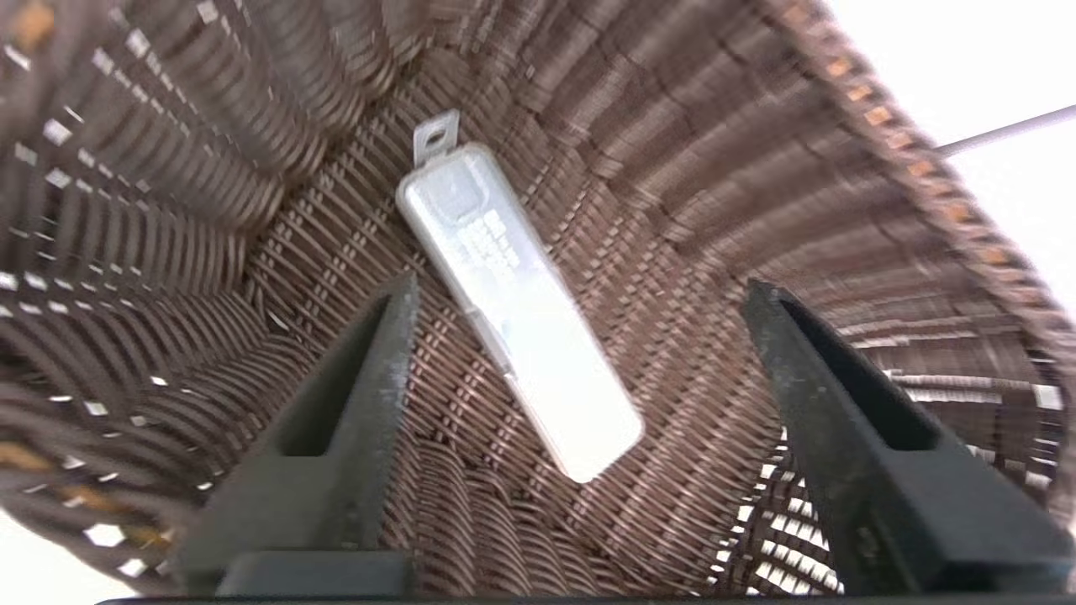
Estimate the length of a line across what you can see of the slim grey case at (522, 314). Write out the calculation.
Actual size ≈ 13.8 cm
Opposite edges: (415, 129), (610, 465)
Size in pixels = √((610 − 415)² + (465 − 129)²) = 388 px
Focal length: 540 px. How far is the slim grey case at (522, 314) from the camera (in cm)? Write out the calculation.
Distance = focal length × actual size / size in pixels = 540 × 13.8 / 388 = 19.2 cm
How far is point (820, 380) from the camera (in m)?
0.098
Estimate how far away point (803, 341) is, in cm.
10.7
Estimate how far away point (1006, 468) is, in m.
0.190
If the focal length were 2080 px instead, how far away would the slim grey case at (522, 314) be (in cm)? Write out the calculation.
Distance = focal length × actual size / size in pixels = 2080 × 13.8 / 388 = 74.0 cm
